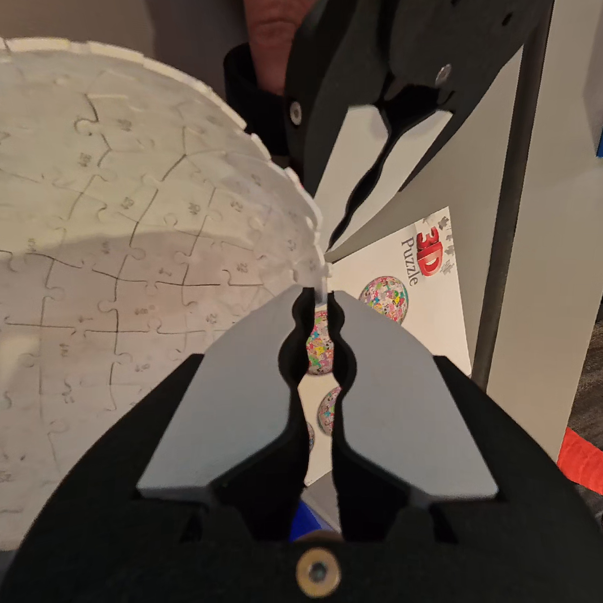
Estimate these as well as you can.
From the camera, how far is the half-built puzzle ball at (45, 265) (metres)?
Answer:
roughly 0.151 m
How far is the spot at (572, 86) from where the picture was taken (metres)?
Answer:
roughly 0.265 m
Which object lies further away from the lens, the spot at (542, 251) or the spot at (253, 260)?
Answer:
the spot at (542, 251)
Would the spot at (113, 1) be farther from the viewpoint than the spot at (423, 39)? Write 1 for yes and 0 for no.
Answer:
1
